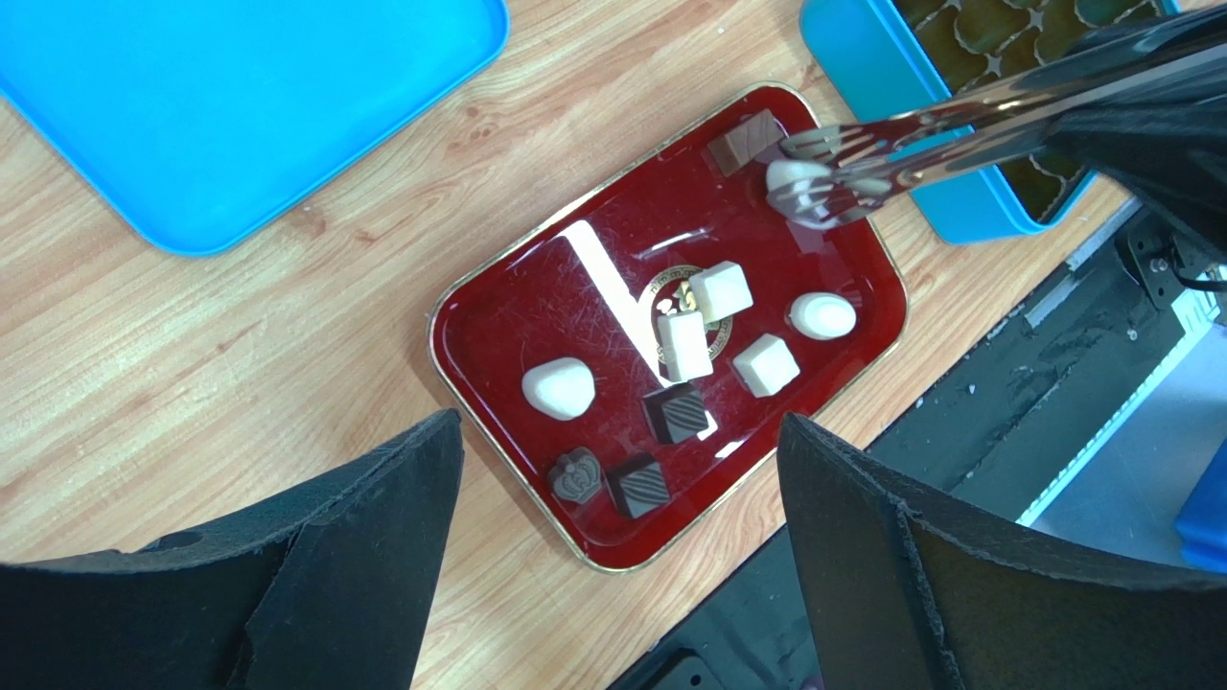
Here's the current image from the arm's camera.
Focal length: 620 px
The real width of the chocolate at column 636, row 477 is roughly 1.1 inches.
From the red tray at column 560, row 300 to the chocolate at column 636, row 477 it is 3.8 inches.
